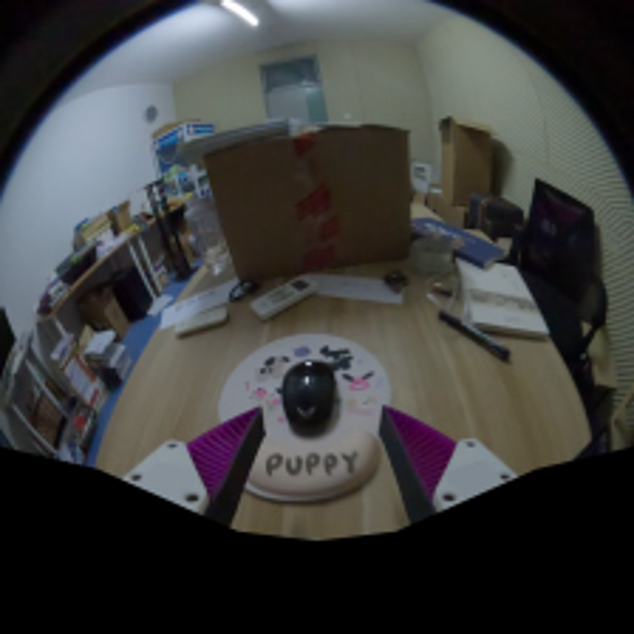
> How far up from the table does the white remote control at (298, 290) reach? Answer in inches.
0.7 in.
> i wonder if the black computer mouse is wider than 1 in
Yes.
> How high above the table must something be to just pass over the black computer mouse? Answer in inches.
1.7 in.
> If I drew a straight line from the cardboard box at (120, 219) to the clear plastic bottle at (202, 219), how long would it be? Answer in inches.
85.9 in.
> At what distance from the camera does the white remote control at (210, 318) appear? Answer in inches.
18.1 in.
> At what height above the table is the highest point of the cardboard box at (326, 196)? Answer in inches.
11.7 in.
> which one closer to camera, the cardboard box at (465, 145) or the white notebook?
The white notebook.
